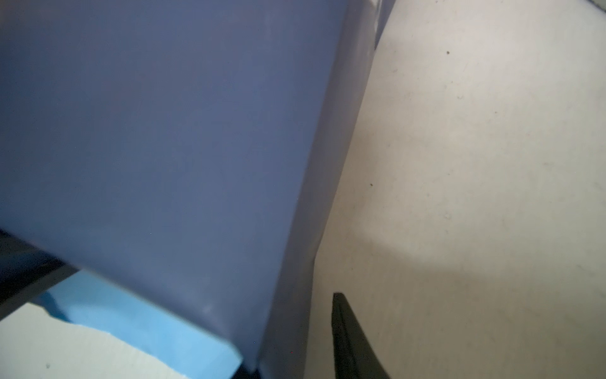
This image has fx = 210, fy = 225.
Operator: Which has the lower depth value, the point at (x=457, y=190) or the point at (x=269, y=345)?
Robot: the point at (x=269, y=345)
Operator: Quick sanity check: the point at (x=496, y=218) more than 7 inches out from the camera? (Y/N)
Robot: N
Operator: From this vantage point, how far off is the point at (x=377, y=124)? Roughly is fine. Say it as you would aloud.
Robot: five inches
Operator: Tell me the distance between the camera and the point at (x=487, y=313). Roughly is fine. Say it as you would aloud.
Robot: four inches
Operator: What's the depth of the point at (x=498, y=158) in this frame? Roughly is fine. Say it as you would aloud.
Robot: four inches
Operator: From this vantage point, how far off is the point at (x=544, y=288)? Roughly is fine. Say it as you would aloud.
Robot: four inches
